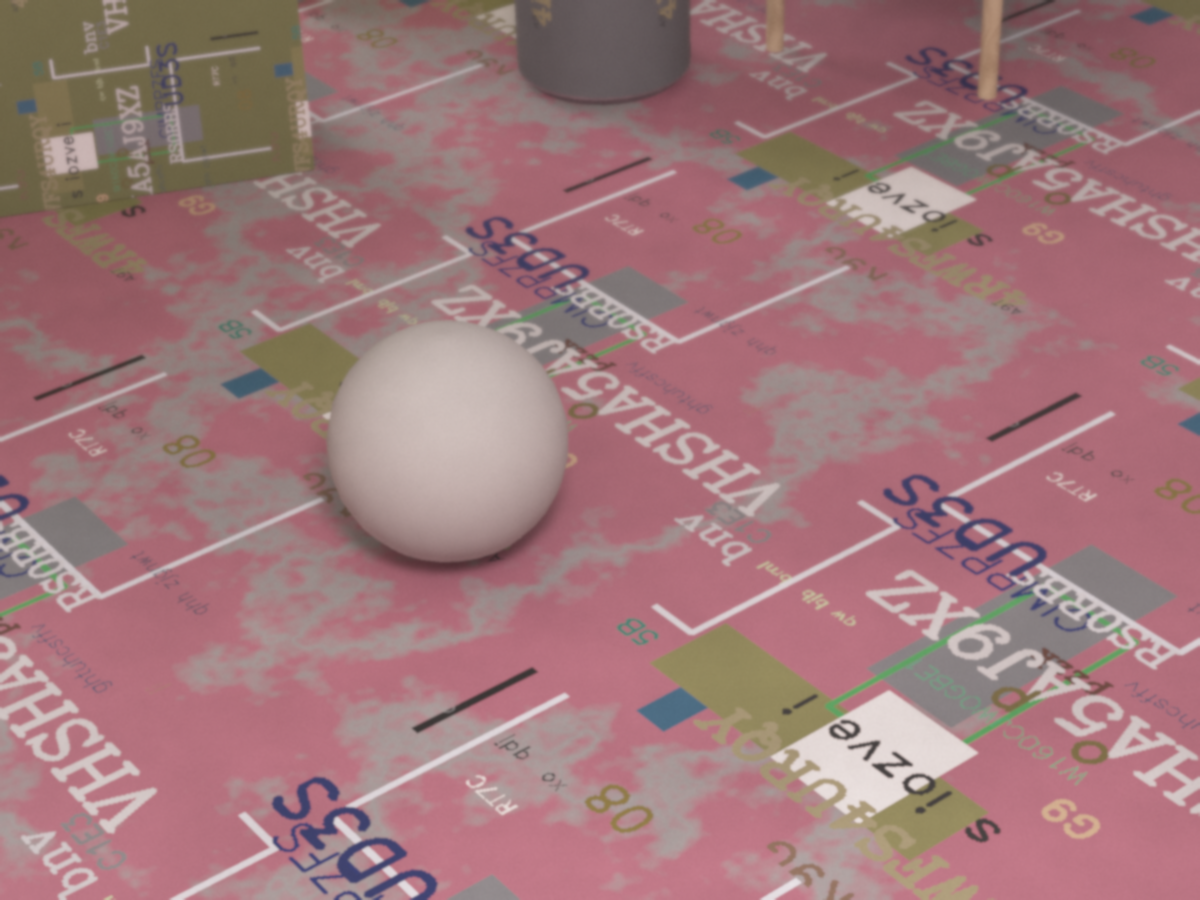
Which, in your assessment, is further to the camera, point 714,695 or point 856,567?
point 856,567

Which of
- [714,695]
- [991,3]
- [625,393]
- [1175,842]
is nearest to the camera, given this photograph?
[1175,842]

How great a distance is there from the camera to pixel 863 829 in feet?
2.031

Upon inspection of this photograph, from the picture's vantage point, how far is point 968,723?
2.135 feet

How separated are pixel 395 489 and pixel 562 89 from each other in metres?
0.309

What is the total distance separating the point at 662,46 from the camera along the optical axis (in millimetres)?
943

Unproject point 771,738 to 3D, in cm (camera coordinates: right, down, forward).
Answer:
(4.4, 7.3, 64.8)

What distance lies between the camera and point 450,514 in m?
0.678

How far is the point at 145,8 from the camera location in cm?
86.4

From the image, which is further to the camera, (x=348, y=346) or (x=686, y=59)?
(x=686, y=59)

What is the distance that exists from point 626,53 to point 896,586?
0.308 metres

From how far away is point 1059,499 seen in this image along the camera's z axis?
73.2 centimetres

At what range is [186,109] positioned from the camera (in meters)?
0.888

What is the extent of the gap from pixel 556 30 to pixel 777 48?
0.322ft

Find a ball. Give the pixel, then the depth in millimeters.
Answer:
(447,441), 672 millimeters

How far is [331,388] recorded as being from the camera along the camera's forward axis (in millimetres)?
792

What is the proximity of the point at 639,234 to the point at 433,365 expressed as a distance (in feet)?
0.673

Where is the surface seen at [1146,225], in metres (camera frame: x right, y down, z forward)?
(0.185, -0.076, 0.864)
